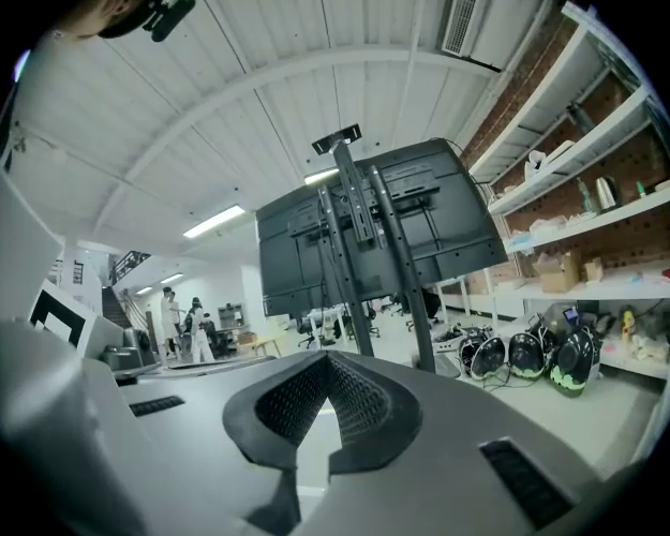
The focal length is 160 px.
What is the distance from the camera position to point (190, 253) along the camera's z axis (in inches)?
128.93

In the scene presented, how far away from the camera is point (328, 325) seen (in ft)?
11.062

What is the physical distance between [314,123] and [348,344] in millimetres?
3386

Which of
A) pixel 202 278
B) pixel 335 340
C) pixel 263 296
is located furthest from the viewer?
pixel 202 278

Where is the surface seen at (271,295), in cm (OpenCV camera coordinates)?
(-33.5, 14.5, 82.2)

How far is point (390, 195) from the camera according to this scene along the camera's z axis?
1.827ft

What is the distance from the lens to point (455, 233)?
56.2cm

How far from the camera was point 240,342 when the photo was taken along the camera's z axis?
5.003ft

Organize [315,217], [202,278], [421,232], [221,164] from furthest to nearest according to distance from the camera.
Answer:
[202,278], [221,164], [315,217], [421,232]

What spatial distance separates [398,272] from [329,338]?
2.972 m

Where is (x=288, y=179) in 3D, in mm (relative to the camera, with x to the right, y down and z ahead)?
(-721, -1400, 2335)

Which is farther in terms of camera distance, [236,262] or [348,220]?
[236,262]

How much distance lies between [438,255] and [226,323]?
4943mm

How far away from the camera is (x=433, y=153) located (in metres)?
0.644

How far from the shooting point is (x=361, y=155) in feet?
7.254

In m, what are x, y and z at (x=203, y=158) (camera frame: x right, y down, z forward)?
(-1.567, -1.329, 1.400)

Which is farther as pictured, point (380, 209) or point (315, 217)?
point (315, 217)

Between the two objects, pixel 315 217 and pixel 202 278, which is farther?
pixel 202 278

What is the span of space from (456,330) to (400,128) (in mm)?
2788

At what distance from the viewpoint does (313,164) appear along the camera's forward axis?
216.7cm

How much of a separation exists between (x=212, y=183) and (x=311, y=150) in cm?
147.3

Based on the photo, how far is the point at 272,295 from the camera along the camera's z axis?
818mm

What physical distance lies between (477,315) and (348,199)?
3.167m
